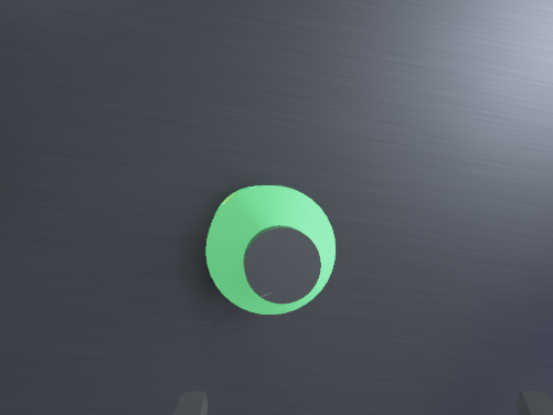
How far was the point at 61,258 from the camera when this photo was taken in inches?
15.26

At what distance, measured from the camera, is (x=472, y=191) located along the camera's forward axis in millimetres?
412

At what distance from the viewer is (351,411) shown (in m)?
0.409

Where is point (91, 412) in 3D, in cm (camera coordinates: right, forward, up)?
(-12.8, 39.3, -14.2)

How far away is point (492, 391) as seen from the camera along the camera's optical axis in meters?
0.419

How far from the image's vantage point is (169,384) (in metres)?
0.397

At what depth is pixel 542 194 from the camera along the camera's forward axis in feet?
1.367

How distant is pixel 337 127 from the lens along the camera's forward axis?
1.316ft

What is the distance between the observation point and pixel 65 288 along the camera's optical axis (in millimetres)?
388

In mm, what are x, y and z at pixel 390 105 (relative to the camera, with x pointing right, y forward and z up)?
(81, 404, 73)
